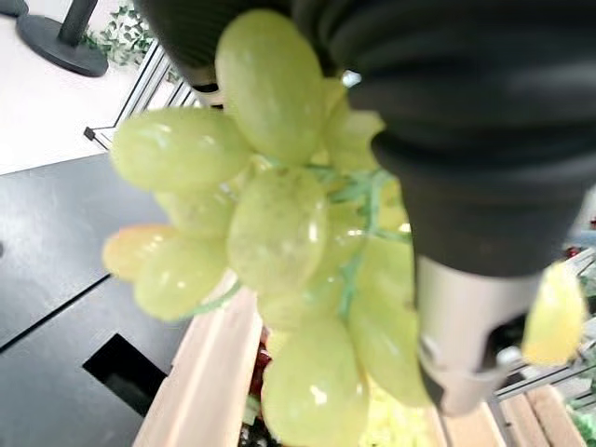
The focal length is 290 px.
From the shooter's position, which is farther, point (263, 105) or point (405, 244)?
point (405, 244)

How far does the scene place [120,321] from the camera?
10.75 inches

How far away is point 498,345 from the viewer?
6.2 cm

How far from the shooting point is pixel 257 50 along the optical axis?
67mm

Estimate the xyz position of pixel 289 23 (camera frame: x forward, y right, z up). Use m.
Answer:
(0.066, -0.004, 0.048)

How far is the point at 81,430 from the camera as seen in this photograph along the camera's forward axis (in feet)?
0.686

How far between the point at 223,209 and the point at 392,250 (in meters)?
0.057

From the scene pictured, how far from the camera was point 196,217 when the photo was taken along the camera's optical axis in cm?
8.8

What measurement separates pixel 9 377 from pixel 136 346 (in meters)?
0.086

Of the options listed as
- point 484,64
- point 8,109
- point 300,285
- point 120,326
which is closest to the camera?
point 484,64

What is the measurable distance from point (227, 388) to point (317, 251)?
0.431 feet

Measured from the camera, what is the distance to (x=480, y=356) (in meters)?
0.064

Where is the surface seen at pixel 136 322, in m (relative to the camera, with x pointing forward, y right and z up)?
(0.282, -0.163, -0.082)

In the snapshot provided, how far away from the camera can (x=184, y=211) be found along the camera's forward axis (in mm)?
89

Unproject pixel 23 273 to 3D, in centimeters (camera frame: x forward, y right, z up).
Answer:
(24.8, -24.1, -3.1)

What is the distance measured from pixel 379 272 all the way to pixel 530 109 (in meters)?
0.069

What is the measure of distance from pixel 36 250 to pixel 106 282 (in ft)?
0.211

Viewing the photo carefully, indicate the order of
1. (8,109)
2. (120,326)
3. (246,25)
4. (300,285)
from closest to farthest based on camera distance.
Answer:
1. (246,25)
2. (300,285)
3. (120,326)
4. (8,109)

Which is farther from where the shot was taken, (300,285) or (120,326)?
(120,326)

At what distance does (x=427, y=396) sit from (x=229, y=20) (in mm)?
107

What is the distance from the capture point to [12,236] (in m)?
0.261

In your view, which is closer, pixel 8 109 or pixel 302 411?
pixel 302 411

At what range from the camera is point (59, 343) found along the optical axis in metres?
0.233
